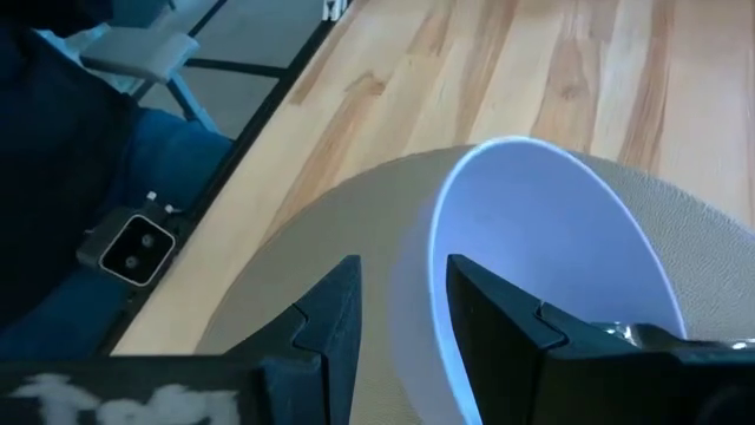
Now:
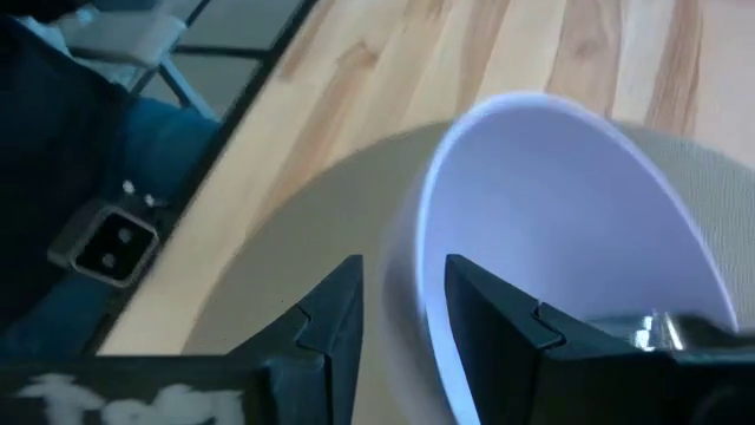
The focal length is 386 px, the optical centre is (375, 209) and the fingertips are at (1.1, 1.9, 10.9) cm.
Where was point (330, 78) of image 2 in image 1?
[340, 103]
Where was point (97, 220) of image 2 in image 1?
[124, 224]
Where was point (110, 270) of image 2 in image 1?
[131, 272]
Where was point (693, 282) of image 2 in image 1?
[647, 299]
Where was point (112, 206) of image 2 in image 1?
[135, 212]
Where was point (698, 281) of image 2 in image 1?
[654, 299]
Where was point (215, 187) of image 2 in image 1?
[229, 198]
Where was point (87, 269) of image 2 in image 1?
[111, 270]
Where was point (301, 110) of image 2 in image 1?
[312, 131]
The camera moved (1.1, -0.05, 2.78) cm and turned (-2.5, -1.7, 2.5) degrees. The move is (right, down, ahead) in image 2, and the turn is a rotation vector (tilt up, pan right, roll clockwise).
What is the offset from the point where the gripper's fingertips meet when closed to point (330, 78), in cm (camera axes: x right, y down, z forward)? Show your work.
In image 1: (340, 103)
Lens distortion: small
With the camera's turn undone = (340, 103) rotated by (2.5, 1.7, -2.5) degrees = (346, 86)
Parallax in x = 346 − 330 = 16 px
Pixels from centre = 346 − 375 = -29 px
Depth = (focal length × move right − pixels from centre × move ahead) / parallax = (386 × 1.1 − (-29) × 2.78) / 16 = (424.6 − (-80.62)) / 16 = 505.22 / 16 = 31.6 cm
Right of the camera = (x − centre x) × depth / focal length = (330 − 375) × 31.6 / 386 = -3.7 cm
Down from the camera = (y − centre y) × depth / focal length = (78 − 209) × 31.6 / 386 = -10.7 cm
From the fingertips = (right, down, depth) − fingertips = (-3.7, -10.7, 31.6) − (1.1, 1.9, 10.9) = (-4.8, -12.6, 20.7) cm
Between the fingers? no
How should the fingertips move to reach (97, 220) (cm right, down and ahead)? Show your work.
In image 1: (124, 224)
Lens distortion: small
With the camera's turn undone = (124, 224) rotated by (2.5, 1.7, -2.5) degrees = (141, 218)
Parallax in x = 141 − 97 = 44 px
Pixels from centre = 141 − 375 = -234 px
Depth = (focal length × move right − pixels from centre × move ahead) / parallax = (386 × 1.1 − (-234) × 2.78) / 44 = (424.6 − (-650.52)) / 44 = 1075.12 / 44 = 24.4 cm
Right of the camera ≈ -17.8 cm
Down from the camera ≈ 0.7 cm
From the fingertips = (right, down, depth) − fingertips = (-17.8, 0.7, 24.4) − (1.1, 1.9, 10.9) = (-18.9, -1.2, 13.5) cm
Between the fingers? no
